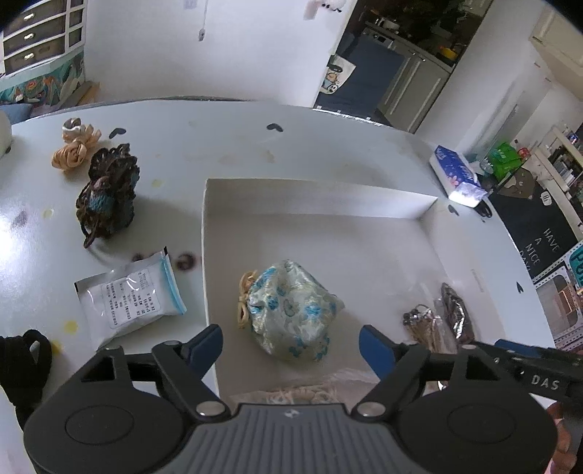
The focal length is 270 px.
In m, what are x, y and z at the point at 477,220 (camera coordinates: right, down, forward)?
(0.381, -0.093, 0.454)

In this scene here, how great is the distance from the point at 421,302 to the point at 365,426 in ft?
0.920

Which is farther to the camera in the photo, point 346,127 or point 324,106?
point 324,106

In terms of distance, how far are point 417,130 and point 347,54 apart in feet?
3.657

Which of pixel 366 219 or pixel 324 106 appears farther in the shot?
pixel 324 106

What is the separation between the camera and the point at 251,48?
89.6 centimetres

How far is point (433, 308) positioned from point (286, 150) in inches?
11.82

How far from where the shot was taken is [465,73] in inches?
48.58

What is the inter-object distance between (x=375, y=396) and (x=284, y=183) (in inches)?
9.47

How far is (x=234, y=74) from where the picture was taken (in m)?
0.999

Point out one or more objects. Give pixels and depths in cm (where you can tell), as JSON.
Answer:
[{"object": "blue-flowered cloth pouch", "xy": [291, 313], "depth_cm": 19.2}, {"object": "black band", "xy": [22, 360]}, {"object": "white sachet", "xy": [127, 295], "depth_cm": 20.8}, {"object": "white tray", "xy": [313, 193], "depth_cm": 29.3}]

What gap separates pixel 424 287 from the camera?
1.020 ft

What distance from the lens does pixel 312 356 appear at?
0.201 m

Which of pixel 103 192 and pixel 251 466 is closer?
pixel 251 466

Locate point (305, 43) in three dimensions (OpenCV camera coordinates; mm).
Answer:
(65, -999, 914)

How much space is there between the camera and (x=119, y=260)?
0.228 metres

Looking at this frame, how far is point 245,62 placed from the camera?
957 millimetres

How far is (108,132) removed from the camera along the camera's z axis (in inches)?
12.28
